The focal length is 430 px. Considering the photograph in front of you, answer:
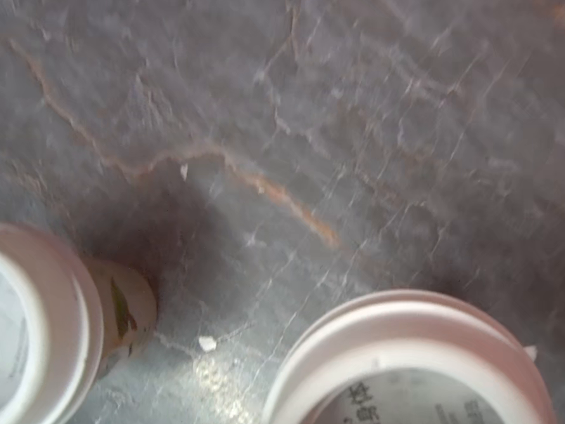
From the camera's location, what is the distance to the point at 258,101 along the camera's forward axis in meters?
0.233

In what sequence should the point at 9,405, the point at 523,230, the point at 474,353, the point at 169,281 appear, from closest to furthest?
1. the point at 474,353
2. the point at 9,405
3. the point at 523,230
4. the point at 169,281

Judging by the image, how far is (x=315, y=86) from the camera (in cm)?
22.7

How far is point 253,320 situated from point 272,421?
13.1 centimetres

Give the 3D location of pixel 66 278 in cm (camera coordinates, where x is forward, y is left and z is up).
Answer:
(16.5, 6.7, -2.1)

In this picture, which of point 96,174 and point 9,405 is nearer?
point 9,405

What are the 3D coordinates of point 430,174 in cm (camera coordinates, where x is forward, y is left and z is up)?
(20.9, -7.6, 1.8)

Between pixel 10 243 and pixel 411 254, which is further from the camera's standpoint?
pixel 411 254

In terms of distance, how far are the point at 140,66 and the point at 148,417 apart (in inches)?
6.38

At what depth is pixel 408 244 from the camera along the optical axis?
20.7 centimetres

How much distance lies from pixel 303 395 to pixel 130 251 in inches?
6.67

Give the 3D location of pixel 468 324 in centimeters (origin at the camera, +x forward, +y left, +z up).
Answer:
(8.6, -4.0, -2.3)

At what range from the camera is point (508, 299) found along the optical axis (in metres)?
0.192

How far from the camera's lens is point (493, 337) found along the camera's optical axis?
3.33 inches

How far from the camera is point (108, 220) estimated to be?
0.243 m

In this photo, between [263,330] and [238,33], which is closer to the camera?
[263,330]

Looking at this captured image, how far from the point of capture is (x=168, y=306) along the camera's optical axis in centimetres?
23.2

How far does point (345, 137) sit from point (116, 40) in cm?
12.6

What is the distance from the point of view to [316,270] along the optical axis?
21.7 centimetres

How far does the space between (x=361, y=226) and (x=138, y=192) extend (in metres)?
0.112

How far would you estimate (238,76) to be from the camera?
23.7 cm

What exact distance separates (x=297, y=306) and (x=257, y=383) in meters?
0.040

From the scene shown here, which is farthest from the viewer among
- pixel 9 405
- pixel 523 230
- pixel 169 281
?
pixel 169 281
